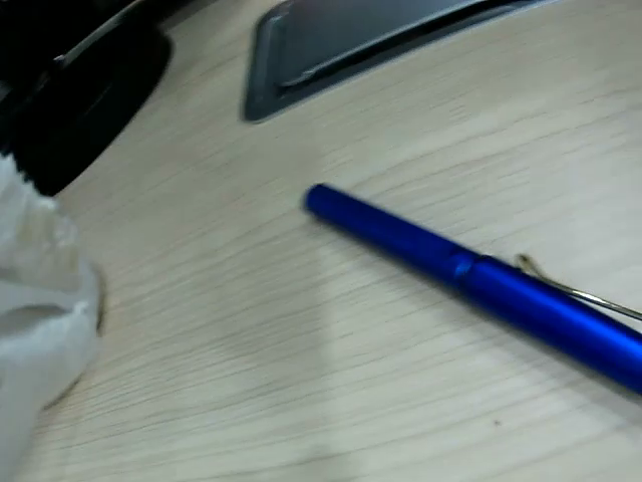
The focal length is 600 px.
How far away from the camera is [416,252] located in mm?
166

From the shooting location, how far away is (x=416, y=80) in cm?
22.4

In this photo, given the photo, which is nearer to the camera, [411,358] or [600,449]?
[600,449]

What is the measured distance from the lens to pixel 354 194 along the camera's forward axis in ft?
0.671

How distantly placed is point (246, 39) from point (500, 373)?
25.0cm

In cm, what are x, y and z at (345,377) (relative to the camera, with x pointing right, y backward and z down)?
(-0.1, -16.5, 3.4)

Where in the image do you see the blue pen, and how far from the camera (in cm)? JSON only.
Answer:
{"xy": [471, 281], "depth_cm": 15.3}

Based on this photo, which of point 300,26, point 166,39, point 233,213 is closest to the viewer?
point 233,213

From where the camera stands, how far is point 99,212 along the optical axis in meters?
0.298

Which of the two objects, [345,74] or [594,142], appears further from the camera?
[345,74]

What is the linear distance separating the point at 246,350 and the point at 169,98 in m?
0.199

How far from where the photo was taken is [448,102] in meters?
0.209

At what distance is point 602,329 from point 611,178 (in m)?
0.053

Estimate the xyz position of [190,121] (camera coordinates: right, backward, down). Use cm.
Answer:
(-8.3, -29.6, -7.0)

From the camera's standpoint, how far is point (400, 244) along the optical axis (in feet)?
0.560

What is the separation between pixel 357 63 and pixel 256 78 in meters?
0.061

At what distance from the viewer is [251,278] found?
206 mm

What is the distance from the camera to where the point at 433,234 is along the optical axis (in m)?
0.168
